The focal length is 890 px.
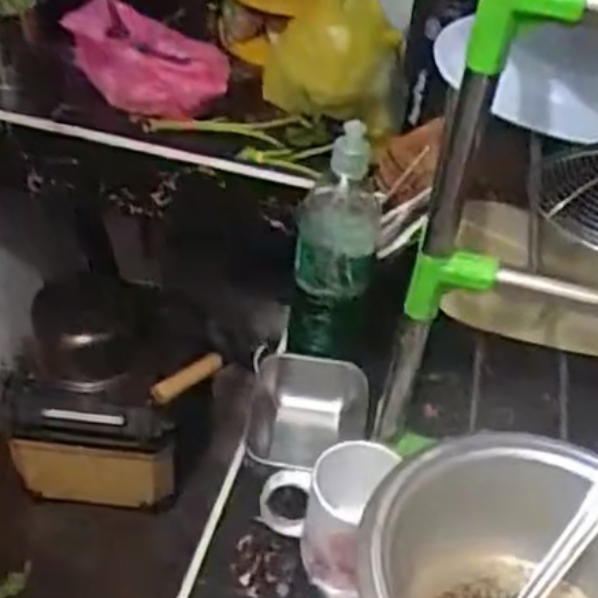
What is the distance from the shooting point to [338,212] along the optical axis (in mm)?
820

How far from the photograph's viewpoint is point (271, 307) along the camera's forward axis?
156.5 cm

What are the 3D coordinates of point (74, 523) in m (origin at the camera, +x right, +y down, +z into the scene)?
(-0.456, 0.456, 1.794)

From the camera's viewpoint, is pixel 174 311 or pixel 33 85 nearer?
pixel 33 85

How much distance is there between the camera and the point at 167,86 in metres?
1.186

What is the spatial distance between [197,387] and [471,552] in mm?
885

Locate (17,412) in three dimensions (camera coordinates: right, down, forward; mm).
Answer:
(-528, 213, 1660)

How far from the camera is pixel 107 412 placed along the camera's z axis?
1617mm

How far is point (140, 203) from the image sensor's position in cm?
122.9

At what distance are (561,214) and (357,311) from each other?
254 millimetres

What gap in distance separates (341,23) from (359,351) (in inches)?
21.95

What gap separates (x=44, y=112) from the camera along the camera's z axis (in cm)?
123.4

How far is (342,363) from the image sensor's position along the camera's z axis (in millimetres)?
855

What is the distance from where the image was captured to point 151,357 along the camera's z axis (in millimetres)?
1680

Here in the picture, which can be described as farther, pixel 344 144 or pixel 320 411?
pixel 320 411

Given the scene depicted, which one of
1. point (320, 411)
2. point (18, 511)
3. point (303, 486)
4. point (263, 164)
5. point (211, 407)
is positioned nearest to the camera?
point (303, 486)

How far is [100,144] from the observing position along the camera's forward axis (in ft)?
3.941

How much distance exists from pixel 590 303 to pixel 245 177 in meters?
0.659

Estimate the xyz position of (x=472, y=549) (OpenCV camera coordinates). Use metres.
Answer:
(0.144, 0.208, 0.733)

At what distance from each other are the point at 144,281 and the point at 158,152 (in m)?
0.518

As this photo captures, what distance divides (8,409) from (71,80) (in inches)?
28.01

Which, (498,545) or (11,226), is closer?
(498,545)

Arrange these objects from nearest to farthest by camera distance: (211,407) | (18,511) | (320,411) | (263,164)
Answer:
(320,411) → (263,164) → (211,407) → (18,511)
